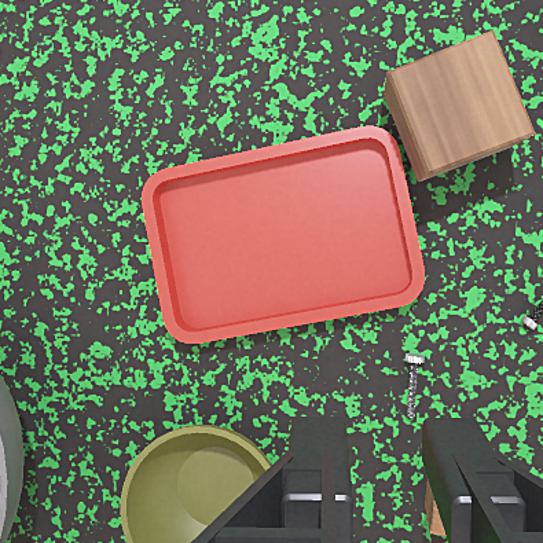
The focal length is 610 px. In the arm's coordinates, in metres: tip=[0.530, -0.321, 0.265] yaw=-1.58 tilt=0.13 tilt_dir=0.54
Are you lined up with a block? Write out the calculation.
Block: at (457, 106)
Spot straight below the gripper: (371, 296)
Gap right in the picture ≈ 0.037 m
Gap up in the picture ≈ 0.088 m
Picture right, in the arm's axes = (cos(yaw), sin(yaw)) = (cos(-1.58), sin(-1.58)) = (-0.009, -1.000)
Picture up, in the arm's axes = (-sin(yaw), cos(yaw)) = (1.000, -0.009)
Move = gap right × picture right + gap up × picture up = 0.037 × (-0.009, -1.000) + 0.088 × (1.000, -0.009) = (0.088, -0.038) m
Goal = tip + move = (0.530, -0.321) + (0.088, -0.038) = (0.618, -0.359) m
Length of the move = √(0.088² + (-0.038)²) = 0.096 m
Lined up (within 0.02 m)? 0.096 ≥ 0.02, so no
